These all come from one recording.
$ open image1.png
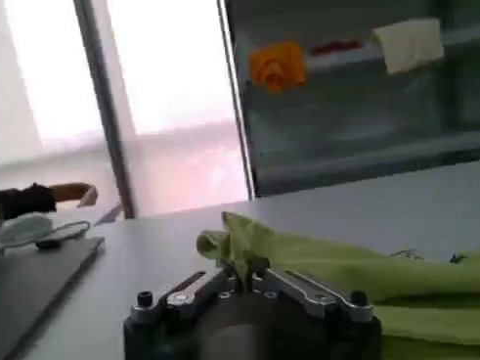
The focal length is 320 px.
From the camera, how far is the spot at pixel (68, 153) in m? 1.75
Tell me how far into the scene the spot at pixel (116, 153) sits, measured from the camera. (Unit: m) 1.73
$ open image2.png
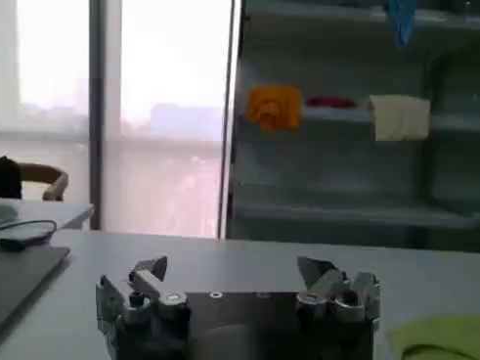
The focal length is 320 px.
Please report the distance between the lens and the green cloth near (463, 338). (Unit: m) 0.37
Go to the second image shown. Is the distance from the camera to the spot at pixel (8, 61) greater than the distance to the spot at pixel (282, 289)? Yes
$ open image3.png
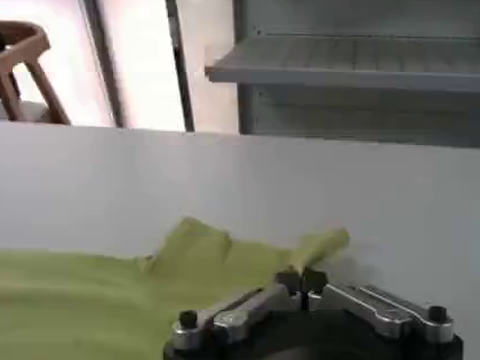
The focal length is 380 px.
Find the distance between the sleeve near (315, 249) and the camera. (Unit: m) 0.23
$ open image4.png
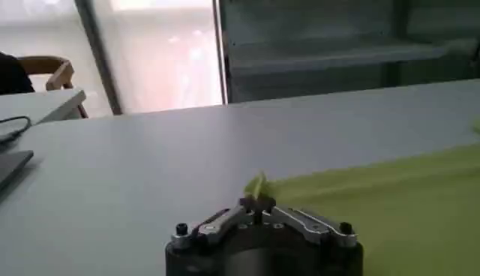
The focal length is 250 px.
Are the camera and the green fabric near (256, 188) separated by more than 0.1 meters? Yes
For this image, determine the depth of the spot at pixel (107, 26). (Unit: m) 1.36
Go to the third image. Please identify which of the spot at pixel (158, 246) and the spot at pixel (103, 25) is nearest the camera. spot at pixel (158, 246)
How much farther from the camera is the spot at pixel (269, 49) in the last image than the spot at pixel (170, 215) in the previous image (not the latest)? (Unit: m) 0.84
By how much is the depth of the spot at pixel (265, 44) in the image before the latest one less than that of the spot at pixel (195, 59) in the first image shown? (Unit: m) 0.52
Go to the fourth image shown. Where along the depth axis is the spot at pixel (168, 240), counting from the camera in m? 0.20
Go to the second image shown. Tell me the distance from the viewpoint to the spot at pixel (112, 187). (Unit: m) 1.73
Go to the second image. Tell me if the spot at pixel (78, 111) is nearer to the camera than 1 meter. No
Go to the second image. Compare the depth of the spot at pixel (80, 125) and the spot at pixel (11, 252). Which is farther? spot at pixel (80, 125)
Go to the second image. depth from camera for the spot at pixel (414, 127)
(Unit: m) 1.18
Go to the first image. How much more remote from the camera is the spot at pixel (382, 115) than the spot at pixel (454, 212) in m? 1.09
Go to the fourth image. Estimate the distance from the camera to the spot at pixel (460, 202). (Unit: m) 0.21
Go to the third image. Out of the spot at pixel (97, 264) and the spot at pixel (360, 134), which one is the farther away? spot at pixel (360, 134)
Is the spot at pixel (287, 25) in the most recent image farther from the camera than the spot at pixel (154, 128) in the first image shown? No
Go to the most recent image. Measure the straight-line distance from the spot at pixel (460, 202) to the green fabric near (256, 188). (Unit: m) 0.18
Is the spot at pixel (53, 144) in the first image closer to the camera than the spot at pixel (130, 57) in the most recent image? No
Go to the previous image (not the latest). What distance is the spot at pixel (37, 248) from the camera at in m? 0.28
